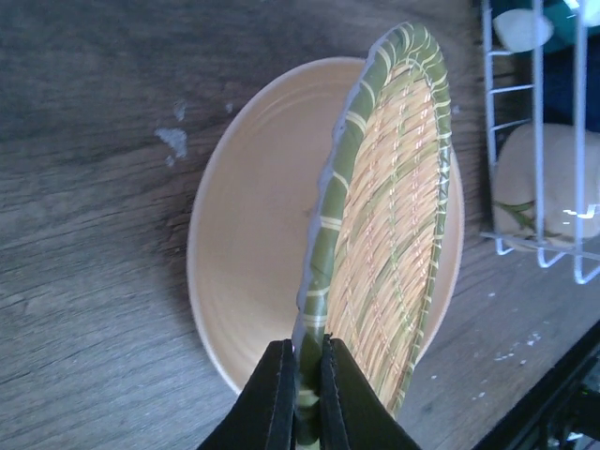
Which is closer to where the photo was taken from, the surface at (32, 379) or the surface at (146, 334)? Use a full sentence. Of the surface at (146, 334) and the surface at (32, 379), the one nearer the lens is the surface at (32, 379).
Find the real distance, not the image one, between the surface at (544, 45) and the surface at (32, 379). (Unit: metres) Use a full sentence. The real-world distance between the surface at (544, 45) and the surface at (32, 379) is approximately 0.392 meters.
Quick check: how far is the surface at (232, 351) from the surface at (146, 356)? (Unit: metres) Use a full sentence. Measured in 3D, the distance from the surface at (232, 351) to the surface at (146, 356) is 0.039 meters.
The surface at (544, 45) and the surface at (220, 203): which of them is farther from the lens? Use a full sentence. Looking at the surface at (544, 45) and the surface at (220, 203), the one further back is the surface at (544, 45).
